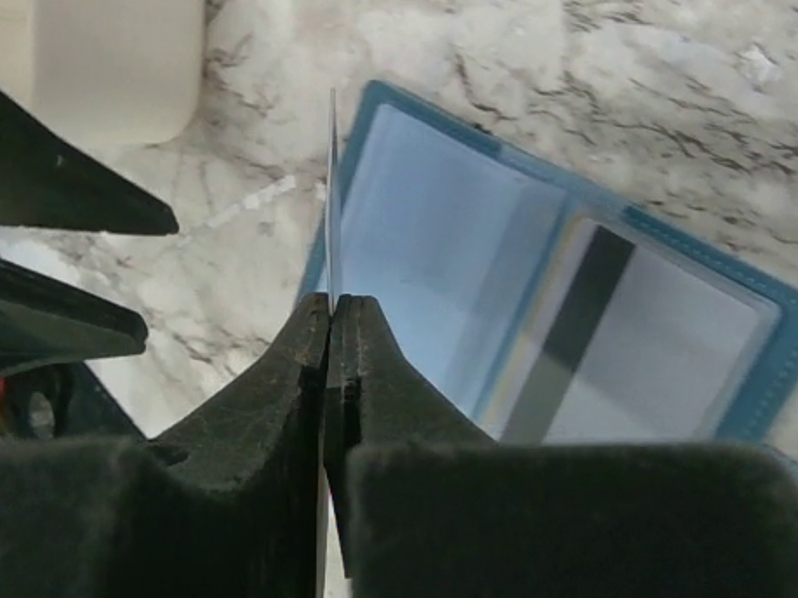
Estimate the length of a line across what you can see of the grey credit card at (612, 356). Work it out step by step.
Real size ≈ 5.9 cm
Edge pixels: (526, 316), (725, 409)
Size in pixels = sqrt((725 - 526)^2 + (409 - 316)^2) = 220 px
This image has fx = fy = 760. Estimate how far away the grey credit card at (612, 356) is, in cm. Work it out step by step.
Depth = focal length * real size / size in pixels = 760 * 5.9 / 220 = 20.4 cm
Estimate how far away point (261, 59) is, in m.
0.311
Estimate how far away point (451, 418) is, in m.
0.085
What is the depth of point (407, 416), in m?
0.085
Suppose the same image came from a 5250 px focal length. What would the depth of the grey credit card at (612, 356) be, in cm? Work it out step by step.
Depth = focal length * real size / size in pixels = 5250 * 5.9 / 220 = 140.8 cm
